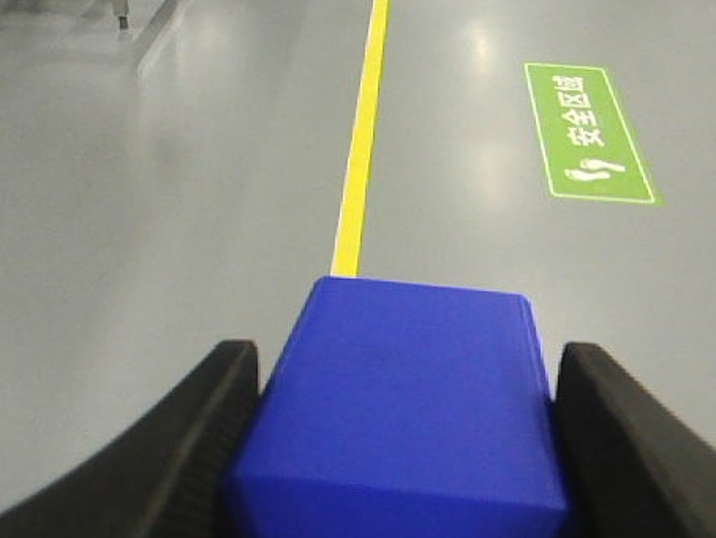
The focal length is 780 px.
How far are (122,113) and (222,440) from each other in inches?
85.62

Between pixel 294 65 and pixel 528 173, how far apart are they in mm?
848

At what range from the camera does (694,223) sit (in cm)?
184.8

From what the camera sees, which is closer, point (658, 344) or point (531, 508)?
point (531, 508)

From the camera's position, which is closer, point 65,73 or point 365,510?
point 365,510

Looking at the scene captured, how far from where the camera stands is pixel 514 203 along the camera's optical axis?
1.89m

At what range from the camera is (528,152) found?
2069 mm

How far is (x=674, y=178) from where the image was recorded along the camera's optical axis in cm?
199.4

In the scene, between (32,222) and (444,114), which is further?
(444,114)

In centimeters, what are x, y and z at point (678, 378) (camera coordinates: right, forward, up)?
(60.8, 147.5, -20.8)

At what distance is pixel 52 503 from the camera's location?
8.1 centimetres

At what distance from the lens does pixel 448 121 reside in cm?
217.5

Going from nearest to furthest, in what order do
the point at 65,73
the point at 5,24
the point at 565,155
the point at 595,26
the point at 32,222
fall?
the point at 32,222 → the point at 565,155 → the point at 65,73 → the point at 5,24 → the point at 595,26

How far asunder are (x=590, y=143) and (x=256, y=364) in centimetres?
213.4

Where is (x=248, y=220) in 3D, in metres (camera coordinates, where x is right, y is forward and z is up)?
(-0.247, 1.799, 0.111)

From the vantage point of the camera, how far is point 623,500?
87 millimetres

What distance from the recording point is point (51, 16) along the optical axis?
2.60 m

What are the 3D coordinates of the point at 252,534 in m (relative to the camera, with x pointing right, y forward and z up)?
(-0.013, 0.099, -0.032)

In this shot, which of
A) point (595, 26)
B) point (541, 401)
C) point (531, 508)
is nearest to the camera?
point (531, 508)

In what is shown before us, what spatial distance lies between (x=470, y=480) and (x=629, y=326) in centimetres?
157.5

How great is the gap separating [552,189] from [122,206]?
3.386ft

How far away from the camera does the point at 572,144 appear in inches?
82.88

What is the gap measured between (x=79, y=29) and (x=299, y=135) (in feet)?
3.12
